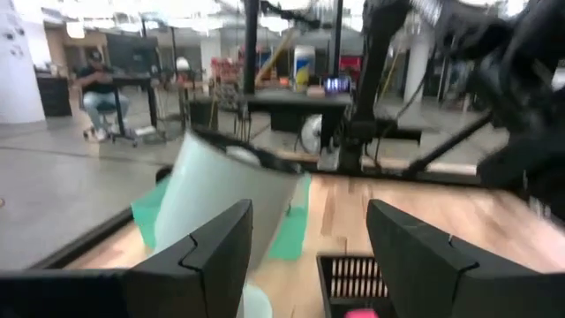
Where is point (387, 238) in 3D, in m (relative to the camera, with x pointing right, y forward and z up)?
(0.032, 0.089, -0.024)

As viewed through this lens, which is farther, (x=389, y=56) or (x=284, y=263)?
(x=389, y=56)

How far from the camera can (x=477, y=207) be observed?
0.607 metres

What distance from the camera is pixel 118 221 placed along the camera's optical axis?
0.495 m

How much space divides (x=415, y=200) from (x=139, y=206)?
54.4 centimetres

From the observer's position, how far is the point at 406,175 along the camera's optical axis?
736 mm

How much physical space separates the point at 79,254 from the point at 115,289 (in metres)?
0.487

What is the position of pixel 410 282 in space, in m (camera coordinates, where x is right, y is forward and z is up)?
(0.034, 0.077, -0.033)

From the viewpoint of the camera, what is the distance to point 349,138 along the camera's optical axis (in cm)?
69.1

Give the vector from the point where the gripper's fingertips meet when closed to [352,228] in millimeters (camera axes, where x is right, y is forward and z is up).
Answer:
(113, 409, -103)

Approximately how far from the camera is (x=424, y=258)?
70mm

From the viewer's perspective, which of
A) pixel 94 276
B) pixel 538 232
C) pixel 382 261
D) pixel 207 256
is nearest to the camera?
pixel 94 276

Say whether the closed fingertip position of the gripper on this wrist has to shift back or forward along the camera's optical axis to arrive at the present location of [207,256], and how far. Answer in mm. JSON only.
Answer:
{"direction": "back", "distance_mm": 47}

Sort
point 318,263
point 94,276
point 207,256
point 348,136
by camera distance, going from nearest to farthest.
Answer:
point 94,276
point 207,256
point 318,263
point 348,136

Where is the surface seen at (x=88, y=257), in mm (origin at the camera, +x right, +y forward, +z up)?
(-284, 409, -140)

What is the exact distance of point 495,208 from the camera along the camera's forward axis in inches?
23.54

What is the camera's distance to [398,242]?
0.082 metres

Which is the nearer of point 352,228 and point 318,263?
point 318,263

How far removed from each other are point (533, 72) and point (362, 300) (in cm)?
30.3

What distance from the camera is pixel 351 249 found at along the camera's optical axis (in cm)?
45.2

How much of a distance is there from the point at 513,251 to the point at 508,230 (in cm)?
7.8

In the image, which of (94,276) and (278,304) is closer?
(94,276)

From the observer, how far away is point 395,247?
0.084 meters

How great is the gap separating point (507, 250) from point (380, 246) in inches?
19.72

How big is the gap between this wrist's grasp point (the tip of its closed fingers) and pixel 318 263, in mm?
251

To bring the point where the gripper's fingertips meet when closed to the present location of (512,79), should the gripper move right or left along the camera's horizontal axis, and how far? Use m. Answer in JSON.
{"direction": "right", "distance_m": 0.224}

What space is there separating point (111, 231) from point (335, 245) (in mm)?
371
